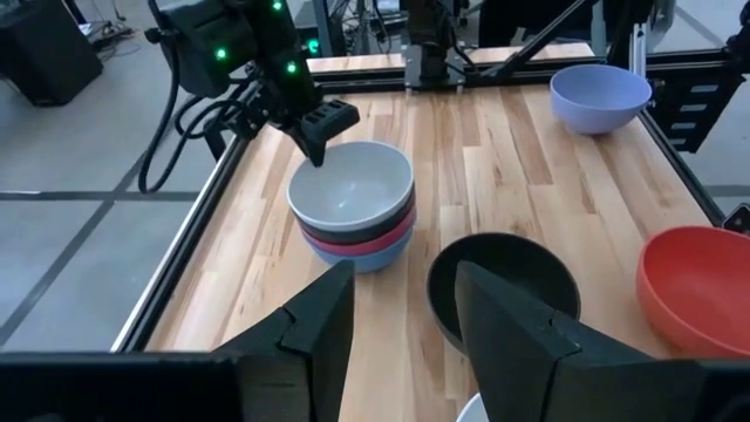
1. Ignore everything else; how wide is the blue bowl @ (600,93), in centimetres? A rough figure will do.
15 cm.
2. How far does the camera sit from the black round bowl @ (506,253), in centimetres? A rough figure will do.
45 cm.
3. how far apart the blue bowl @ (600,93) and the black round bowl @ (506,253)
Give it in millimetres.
427 mm.
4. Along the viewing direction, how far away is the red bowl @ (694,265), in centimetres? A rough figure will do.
42 cm.
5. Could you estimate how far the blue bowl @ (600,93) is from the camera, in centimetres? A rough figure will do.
67 cm.
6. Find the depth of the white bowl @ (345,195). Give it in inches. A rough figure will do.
20 in.
